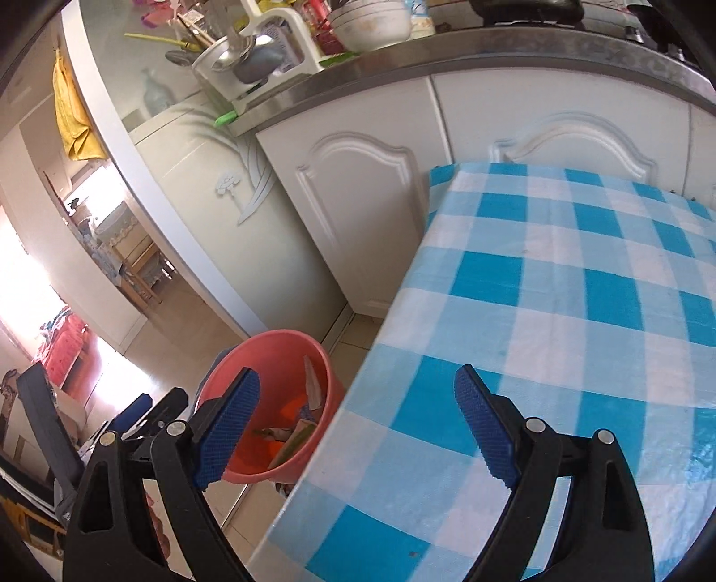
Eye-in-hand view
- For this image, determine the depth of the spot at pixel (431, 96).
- Approx. 12.2in
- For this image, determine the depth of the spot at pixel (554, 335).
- Approx. 6.1in
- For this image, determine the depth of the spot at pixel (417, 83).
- Approx. 11.8in
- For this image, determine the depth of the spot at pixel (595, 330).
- Approx. 5.6in
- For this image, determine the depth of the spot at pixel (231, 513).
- Approx. 25.0in
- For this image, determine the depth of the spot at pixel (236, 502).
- Approx. 26.0in
